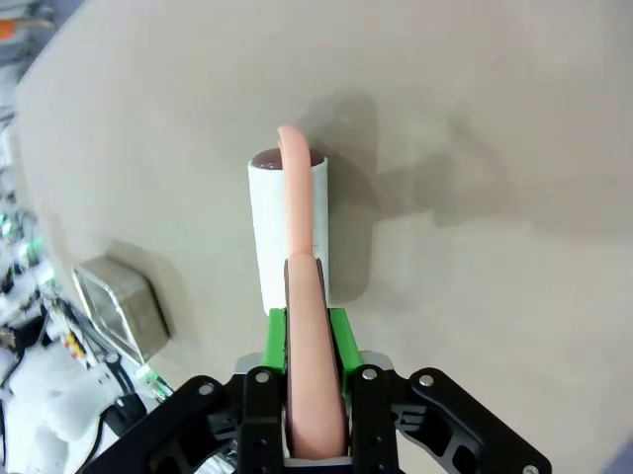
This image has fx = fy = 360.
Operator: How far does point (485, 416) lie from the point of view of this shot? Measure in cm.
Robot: About 8.5 cm from the camera.
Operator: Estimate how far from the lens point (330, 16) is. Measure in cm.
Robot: Around 17.4 cm.
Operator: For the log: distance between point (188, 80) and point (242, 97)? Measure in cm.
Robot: About 6.5 cm.
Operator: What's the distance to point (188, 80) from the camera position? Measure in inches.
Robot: Looks like 10.1 in.
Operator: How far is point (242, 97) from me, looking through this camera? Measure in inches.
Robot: It's about 9.1 in away.
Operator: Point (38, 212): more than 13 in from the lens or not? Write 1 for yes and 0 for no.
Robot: 1
